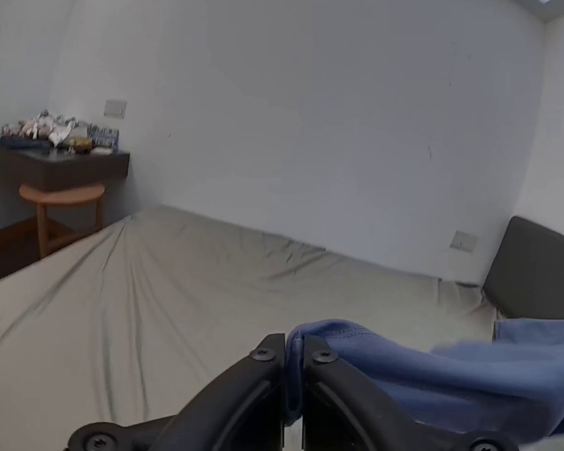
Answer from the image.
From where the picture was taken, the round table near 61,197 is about 91.1cm away.
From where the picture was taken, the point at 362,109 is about 119.7cm away.
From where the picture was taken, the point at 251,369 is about 8.0cm away.
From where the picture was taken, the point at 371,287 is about 111.2cm away.
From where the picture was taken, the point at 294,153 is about 129.9cm away.
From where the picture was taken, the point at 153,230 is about 111.2cm away.
